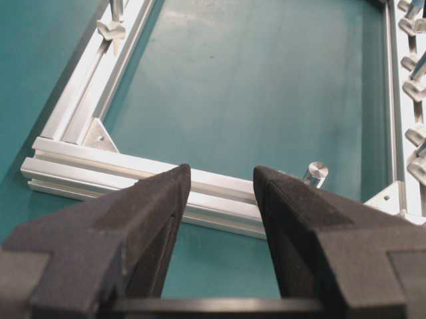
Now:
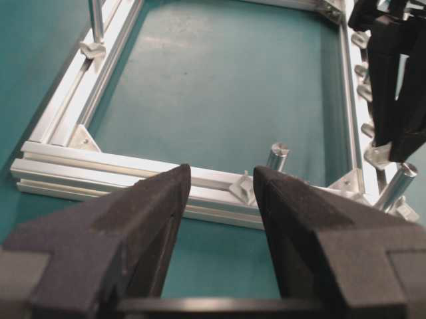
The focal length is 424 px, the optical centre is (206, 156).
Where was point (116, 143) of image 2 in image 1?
[134, 138]
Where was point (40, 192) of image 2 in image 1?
[52, 193]
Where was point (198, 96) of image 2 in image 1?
[224, 85]
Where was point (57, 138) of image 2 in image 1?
[71, 134]
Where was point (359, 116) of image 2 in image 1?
[404, 119]
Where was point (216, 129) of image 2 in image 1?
[243, 124]
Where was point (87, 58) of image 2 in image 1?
[105, 39]
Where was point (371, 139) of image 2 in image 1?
[416, 147]
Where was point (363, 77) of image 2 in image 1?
[410, 71]
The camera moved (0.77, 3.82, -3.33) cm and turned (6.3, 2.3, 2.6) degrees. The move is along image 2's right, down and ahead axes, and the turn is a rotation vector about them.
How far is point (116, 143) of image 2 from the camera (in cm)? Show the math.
Same point in image 1: (134, 138)
Lens distortion: small
Without the rotation = (134, 138) rotated by (-6.3, -2.3, -2.6) degrees = (117, 188)
Parallax in y = 188 - 143 = 45 px
Pixels from centre = 188 - 156 = 32 px
Depth = (focal length · move down - pixels from centre · move ahead) / parallax = (424 · 3.82 - 32 · (-3.33)) / 45 = (1619.68 - (-106.56)) / 45 = 1726.24 / 45 = 38.4 cm
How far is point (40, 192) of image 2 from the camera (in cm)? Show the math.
Same point in image 1: (52, 193)
Lens distortion: small
Without the rotation = (52, 193) rotated by (-6.3, -2.3, -2.6) degrees = (33, 249)
Parallax in y = 249 - 192 = 57 px
Pixels from centre = 249 - 156 = 93 px
Depth = (focal length · move down - pixels from centre · move ahead) / parallax = (424 · 3.82 - 93 · (-3.33)) / 57 = (1619.68 - (-309.69)) / 57 = 1929.37 / 57 = 33.8 cm
